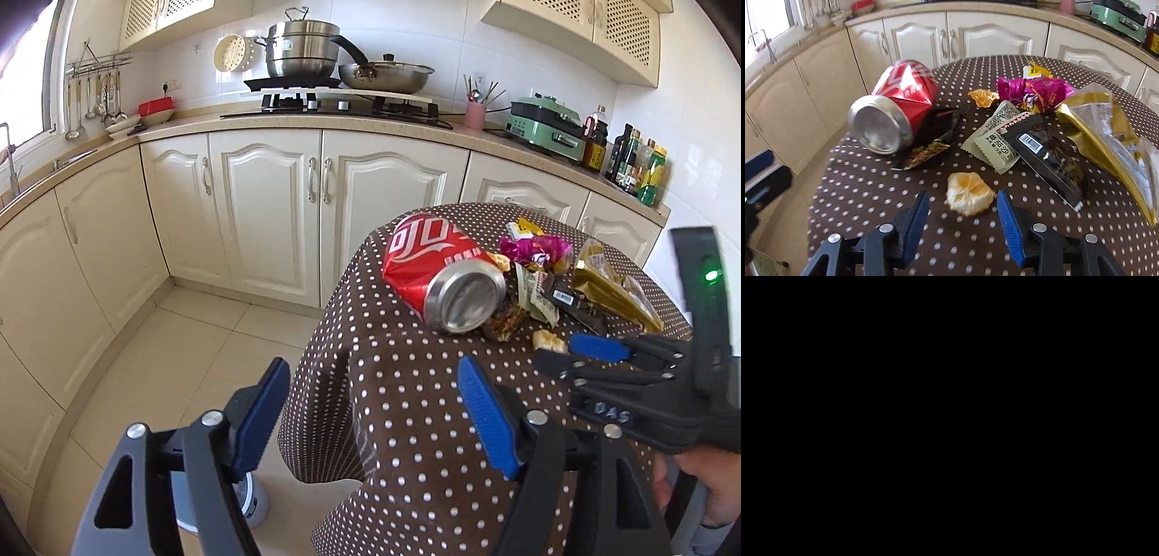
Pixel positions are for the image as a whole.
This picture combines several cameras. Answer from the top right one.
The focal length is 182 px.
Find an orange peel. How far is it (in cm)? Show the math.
Location: (968, 193)
Edge pixels: (968, 217), (972, 172)
Span in the image = √((972 - 968)² + (217 - 172)²) = 45 px
True span ≈ 3.4 cm
Depth = focal length × true span / span in the image = 182 × 3.4 / 45 = 13.8 cm
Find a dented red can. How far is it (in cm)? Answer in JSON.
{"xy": [896, 109], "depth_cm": 12.5}
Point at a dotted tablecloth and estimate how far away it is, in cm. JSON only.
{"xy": [962, 275], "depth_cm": 9.5}
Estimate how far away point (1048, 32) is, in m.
0.478
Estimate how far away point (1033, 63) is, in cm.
29.0
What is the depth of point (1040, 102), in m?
0.175
